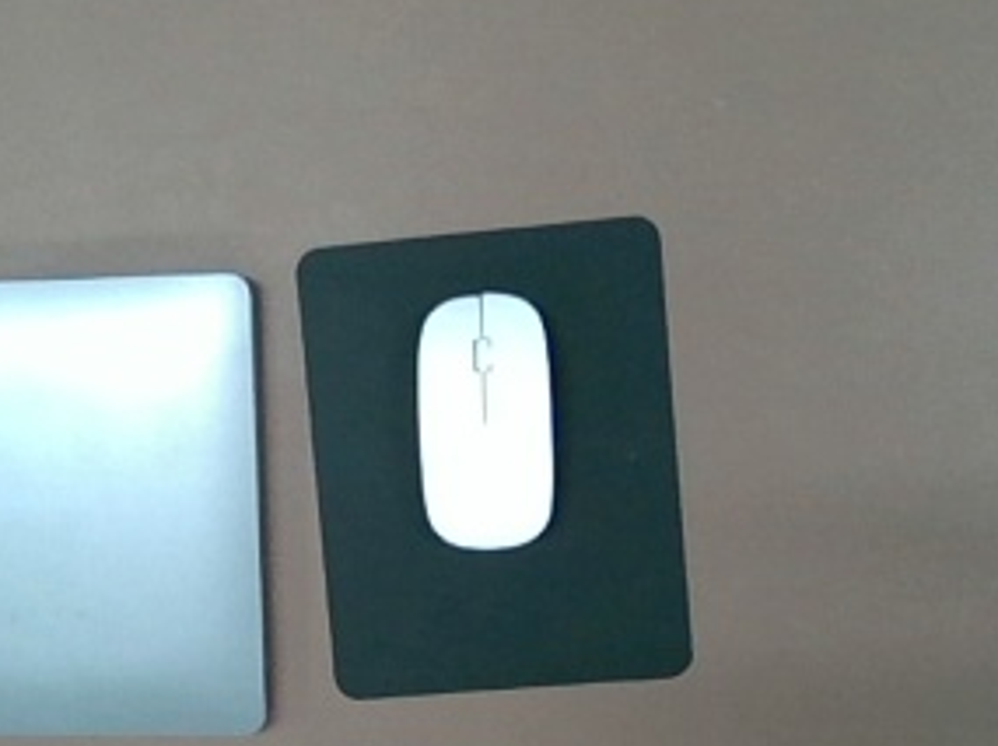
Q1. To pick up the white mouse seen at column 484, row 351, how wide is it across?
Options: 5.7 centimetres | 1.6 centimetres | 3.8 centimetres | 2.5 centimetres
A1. 5.7 centimetres

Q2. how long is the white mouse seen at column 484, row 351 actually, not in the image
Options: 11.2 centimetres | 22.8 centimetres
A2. 11.2 centimetres

